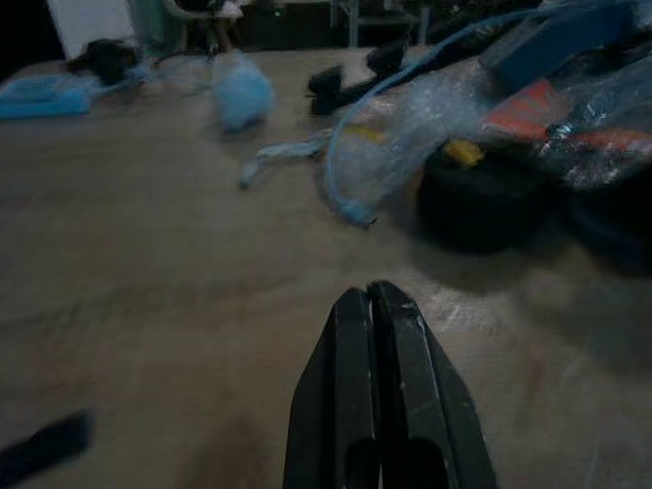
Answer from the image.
Let me know the depth of point <414, 257>. Roughly 24.3 cm from the viewpoint.
Could you tell me how far apart point <151, 380> and point <96, 485> really are? The distance is about 4.2 cm.
What's the z-distance of point <151, 380> from the camera? It's about 18.9 cm away.
Point <255, 296> vs point <537, 26>: is the first one farther from the camera? Answer yes or no. No
Which object has the greater depth, point <96, 485> or point <132, 279>? Point <132, 279> sits farther back.
What is the distance between point <537, 26> and point <255, 296>, measured point to point? Roughly 24.3 cm.
